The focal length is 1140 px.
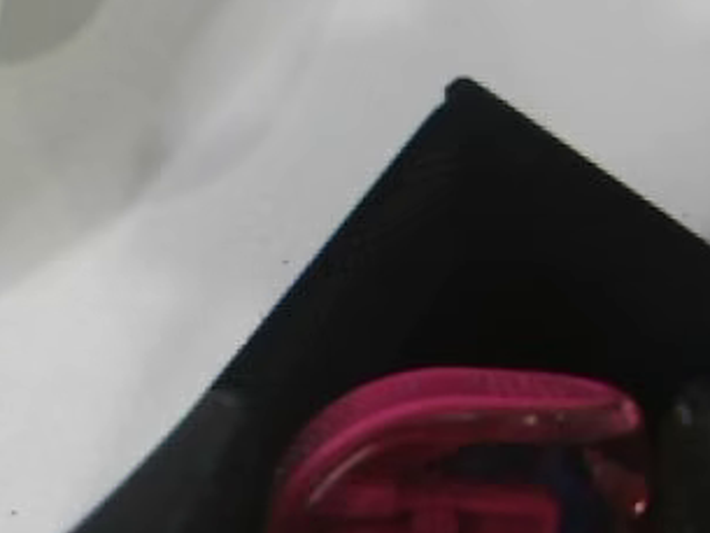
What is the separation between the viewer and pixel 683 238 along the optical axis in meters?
0.124

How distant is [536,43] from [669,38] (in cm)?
2.9

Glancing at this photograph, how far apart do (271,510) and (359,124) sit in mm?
136

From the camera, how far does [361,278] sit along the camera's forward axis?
0.411ft

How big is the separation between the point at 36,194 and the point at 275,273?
5.3cm

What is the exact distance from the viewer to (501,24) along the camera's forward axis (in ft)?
0.798

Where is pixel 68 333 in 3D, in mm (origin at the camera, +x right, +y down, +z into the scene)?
(-56, 13, 236)

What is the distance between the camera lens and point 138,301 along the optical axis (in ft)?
0.775

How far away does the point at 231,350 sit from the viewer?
9.14 inches

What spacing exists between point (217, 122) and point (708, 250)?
0.463 ft

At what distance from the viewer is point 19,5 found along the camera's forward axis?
0.831 ft

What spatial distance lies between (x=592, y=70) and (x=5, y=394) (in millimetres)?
136

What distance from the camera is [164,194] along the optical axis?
0.791 ft

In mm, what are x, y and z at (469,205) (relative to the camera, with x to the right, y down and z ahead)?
(13, -7, 127)

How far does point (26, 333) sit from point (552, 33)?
12.5 centimetres

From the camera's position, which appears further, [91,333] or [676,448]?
[91,333]

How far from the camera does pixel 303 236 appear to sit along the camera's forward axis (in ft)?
0.775

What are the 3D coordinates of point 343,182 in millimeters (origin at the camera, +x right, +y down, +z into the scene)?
(-2, -17, 238)

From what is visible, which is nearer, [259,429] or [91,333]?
[259,429]

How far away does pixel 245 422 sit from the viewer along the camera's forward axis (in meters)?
0.114

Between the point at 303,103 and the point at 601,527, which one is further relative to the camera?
the point at 303,103
